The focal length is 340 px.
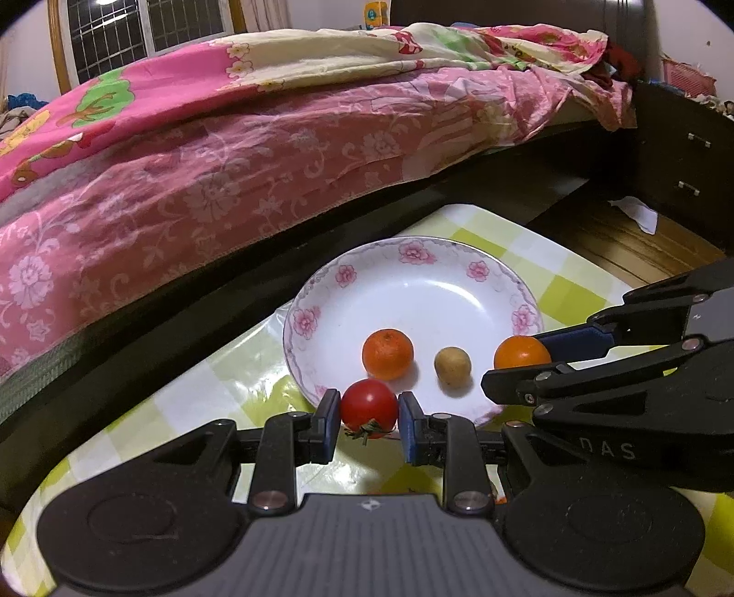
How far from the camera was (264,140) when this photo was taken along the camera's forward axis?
24.1 centimetres

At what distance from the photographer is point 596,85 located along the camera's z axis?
0.61 m

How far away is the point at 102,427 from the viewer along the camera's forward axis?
226mm

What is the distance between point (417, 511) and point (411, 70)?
43.0 cm

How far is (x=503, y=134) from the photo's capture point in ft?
1.29

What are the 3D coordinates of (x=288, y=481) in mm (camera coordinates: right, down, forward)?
(-18, 37, 69)

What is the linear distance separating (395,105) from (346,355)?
0.25 metres

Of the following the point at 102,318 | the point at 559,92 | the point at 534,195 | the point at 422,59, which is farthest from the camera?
the point at 534,195

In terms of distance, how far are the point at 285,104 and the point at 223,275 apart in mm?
164

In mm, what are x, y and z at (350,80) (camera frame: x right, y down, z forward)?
(-19, -243, 288)

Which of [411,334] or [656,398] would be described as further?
[411,334]

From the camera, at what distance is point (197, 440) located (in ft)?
0.27

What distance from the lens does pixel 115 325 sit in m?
0.22

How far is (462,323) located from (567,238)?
0.79 meters

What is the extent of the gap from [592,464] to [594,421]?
0.02 metres

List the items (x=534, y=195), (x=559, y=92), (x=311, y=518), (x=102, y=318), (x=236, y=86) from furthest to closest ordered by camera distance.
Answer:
(x=534, y=195)
(x=559, y=92)
(x=236, y=86)
(x=102, y=318)
(x=311, y=518)

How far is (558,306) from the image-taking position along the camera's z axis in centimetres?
27.0

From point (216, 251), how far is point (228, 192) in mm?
48

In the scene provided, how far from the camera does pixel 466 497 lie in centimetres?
6.2

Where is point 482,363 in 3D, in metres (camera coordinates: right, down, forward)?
(0.082, 0.033, 0.235)

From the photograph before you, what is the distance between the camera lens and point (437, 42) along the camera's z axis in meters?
0.41

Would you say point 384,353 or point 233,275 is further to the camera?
point 233,275

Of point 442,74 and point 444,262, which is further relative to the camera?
point 442,74
